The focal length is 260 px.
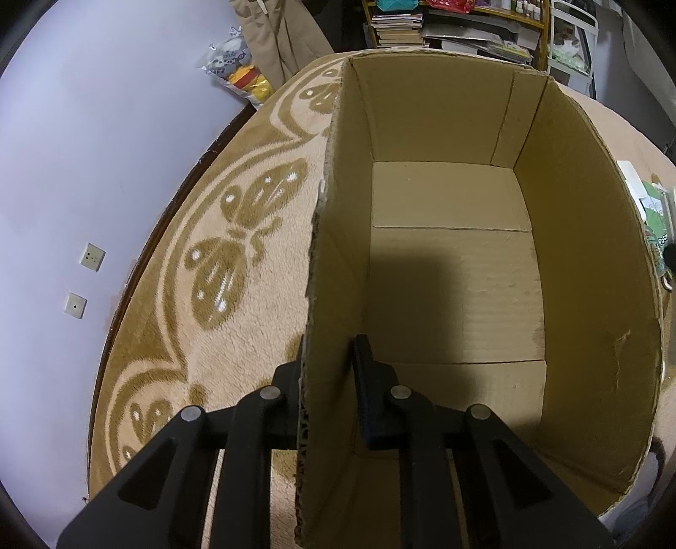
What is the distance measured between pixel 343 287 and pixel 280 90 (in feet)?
1.447

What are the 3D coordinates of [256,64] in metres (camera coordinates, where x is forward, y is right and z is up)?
(0.728, -0.303, 0.822)

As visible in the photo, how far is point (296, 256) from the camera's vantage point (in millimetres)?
216

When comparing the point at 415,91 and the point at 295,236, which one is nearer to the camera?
the point at 415,91

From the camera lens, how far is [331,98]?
30.5cm

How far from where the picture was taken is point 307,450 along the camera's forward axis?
6.4 centimetres

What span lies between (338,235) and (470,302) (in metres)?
0.114

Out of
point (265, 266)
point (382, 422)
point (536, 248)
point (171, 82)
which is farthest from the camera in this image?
point (171, 82)

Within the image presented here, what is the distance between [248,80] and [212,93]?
0.185 m

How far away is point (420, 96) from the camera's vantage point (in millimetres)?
141

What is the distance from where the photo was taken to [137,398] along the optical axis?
21.6 cm

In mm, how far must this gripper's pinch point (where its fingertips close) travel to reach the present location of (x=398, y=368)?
57

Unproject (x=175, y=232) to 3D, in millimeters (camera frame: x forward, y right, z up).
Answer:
(291, -207, 58)

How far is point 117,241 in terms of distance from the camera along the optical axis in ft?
2.420

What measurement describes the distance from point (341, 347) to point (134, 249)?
1084mm

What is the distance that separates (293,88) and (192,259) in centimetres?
33.1

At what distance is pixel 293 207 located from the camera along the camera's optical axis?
238 millimetres

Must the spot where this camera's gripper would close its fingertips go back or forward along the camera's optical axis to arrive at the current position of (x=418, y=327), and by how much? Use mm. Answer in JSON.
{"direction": "forward", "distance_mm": 34}

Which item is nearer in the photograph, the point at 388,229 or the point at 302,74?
the point at 388,229

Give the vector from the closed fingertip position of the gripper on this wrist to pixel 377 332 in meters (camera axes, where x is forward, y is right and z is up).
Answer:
(0.040, 0.029, -0.003)

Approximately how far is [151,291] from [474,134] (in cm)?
37.6

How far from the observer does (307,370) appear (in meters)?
0.070

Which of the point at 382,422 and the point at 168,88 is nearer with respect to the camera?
the point at 382,422

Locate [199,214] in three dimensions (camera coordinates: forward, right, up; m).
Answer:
(0.285, -0.166, 0.077)

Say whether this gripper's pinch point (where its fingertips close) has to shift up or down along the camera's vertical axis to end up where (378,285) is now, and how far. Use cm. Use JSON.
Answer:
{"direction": "up", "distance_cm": 2.9}

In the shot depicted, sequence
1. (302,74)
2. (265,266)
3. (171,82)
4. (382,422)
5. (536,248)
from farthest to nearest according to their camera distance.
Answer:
(171,82)
(302,74)
(265,266)
(536,248)
(382,422)

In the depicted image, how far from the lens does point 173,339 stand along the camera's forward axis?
0.752 ft
